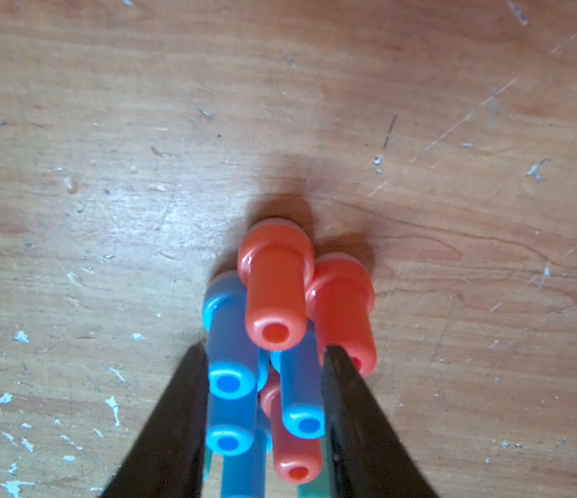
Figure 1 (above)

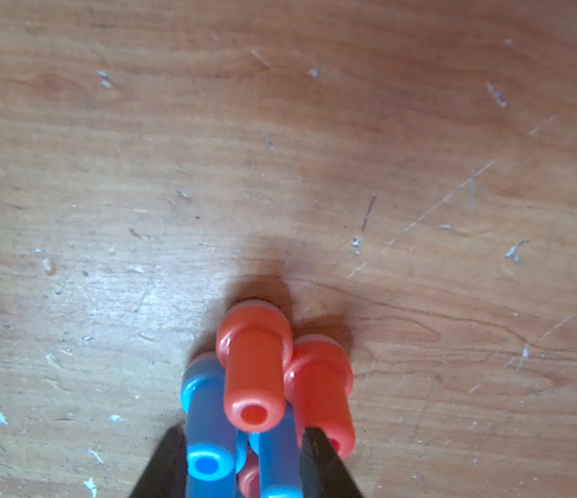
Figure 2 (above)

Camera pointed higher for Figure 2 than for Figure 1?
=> yes
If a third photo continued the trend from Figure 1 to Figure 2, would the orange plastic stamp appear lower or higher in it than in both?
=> lower
